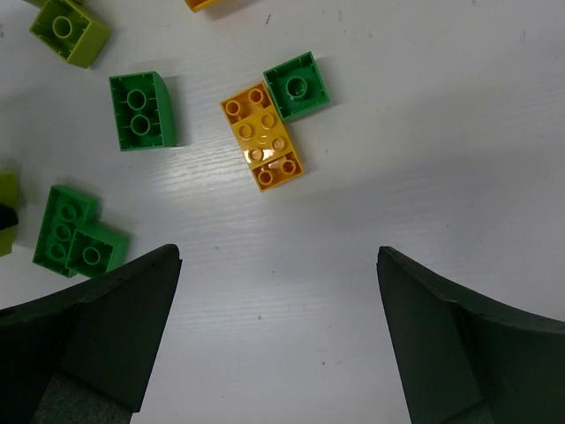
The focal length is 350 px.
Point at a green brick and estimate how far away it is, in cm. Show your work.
Position in the image: (139, 94)
Edges: (137, 74), (148, 148)
Span in the image = sqrt((148 - 137)^2 + (148 - 74)^2) = 75 px
Real span ≈ 4.7 cm
Depth = focal length * real span / span in the image = 350 * 4.7 / 75 = 21.9 cm
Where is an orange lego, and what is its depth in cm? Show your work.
Position in the image: (258, 127)
Edges: (241, 93), (283, 182)
Span in the image = sqrt((283 - 241)^2 + (182 - 93)^2) = 98 px
Real span ≈ 6.2 cm
Depth = focal length * real span / span in the image = 350 * 6.2 / 98 = 22.1 cm
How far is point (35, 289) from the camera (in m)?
0.28
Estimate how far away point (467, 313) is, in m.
0.08
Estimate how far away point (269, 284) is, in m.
0.26
